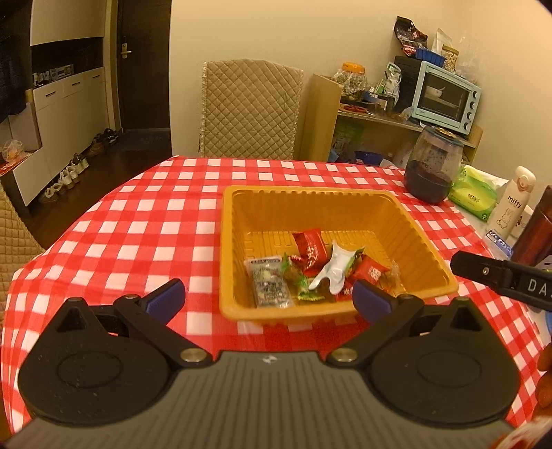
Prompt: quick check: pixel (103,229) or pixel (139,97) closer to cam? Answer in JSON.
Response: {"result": "pixel (103,229)"}

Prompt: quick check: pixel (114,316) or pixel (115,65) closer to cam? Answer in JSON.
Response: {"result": "pixel (114,316)"}

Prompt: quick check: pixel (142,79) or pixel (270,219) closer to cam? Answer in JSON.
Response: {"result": "pixel (270,219)"}

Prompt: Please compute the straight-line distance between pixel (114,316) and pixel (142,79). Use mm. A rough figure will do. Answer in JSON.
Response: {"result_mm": 3172}

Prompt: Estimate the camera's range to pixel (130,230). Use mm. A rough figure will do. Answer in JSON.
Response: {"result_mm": 362}

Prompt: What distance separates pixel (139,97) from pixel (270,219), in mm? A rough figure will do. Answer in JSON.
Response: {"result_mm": 3004}

